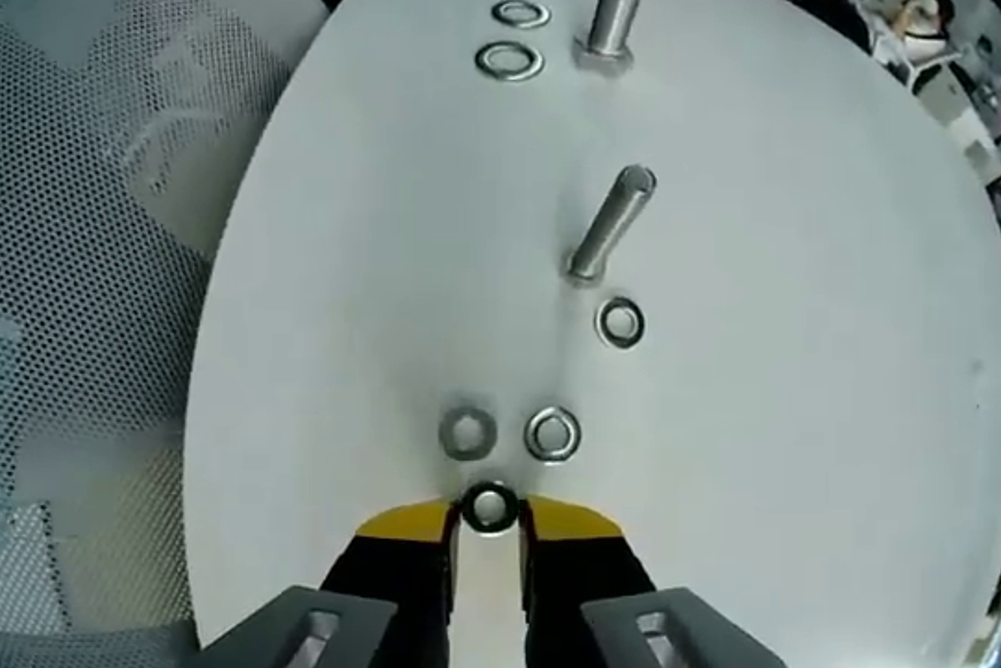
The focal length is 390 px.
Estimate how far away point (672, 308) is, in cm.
13.7
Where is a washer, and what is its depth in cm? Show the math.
Location: (552, 415)
Edge pixels: (532, 455), (573, 414)
Span in pixels = √((573 − 532)² + (455 − 414)²) = 58 px
Real span ≈ 1.9 cm
Distance = focal length × real span / span in pixels = 390 × 1.9 / 58 = 12.8 cm
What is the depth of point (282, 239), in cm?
14.9
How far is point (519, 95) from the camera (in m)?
0.16
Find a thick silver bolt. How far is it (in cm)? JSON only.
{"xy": [635, 184], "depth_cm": 8.2}
